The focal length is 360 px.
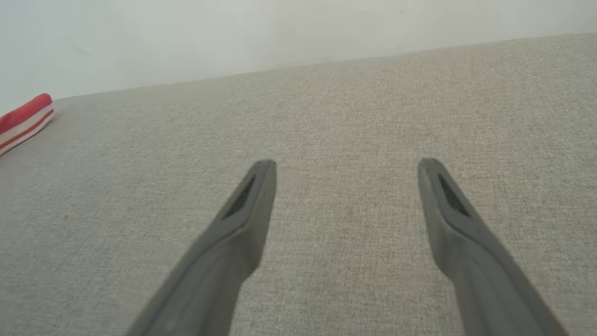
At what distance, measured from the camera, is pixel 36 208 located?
0.882ft

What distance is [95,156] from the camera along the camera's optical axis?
0.304m

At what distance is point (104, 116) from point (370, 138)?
0.281m

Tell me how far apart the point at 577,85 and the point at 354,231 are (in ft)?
0.559

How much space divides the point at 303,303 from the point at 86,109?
369 millimetres

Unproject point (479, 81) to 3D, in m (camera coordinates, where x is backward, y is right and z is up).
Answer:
(-0.230, 0.126, 0.060)

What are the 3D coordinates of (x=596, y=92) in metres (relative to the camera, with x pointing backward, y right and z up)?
(-0.183, 0.177, 0.044)

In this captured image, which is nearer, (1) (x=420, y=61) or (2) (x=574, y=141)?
(2) (x=574, y=141)

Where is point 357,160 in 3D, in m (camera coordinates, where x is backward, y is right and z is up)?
(-0.201, 0.033, 0.004)

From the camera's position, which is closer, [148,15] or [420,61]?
[420,61]

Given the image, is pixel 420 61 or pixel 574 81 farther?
pixel 420 61

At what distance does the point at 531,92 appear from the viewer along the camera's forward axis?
20.2 centimetres

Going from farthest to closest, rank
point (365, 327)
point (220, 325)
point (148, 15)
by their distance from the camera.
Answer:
point (148, 15) > point (365, 327) > point (220, 325)

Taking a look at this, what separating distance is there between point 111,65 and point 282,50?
0.315 metres

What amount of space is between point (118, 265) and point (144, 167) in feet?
0.275

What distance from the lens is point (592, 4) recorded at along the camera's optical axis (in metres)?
0.344

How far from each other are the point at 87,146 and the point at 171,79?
32.7 cm

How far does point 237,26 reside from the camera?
0.518 metres

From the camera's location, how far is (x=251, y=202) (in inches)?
3.60

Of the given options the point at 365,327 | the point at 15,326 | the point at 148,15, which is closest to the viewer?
the point at 365,327

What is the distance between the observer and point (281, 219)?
0.187 m

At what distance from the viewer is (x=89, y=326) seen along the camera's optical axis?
180 millimetres

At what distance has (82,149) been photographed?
0.323 m
